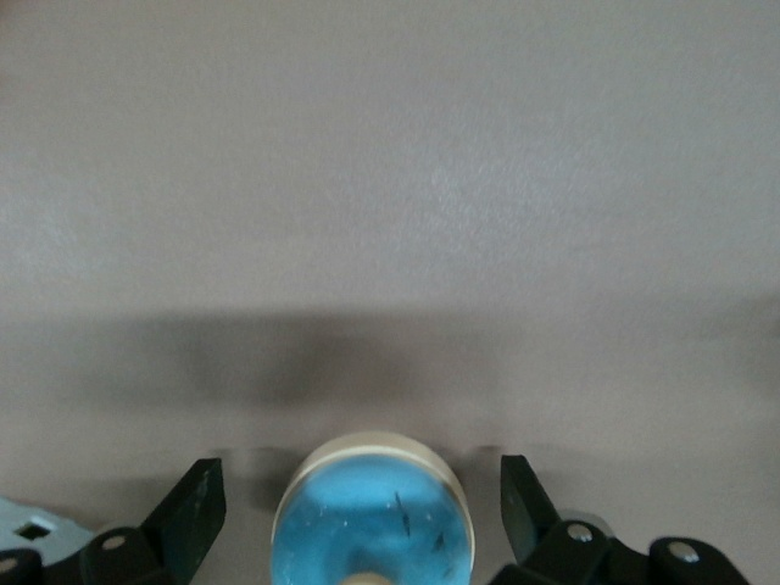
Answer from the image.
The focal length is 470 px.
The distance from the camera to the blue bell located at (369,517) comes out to 127 mm.
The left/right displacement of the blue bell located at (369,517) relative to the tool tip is 4 mm right.
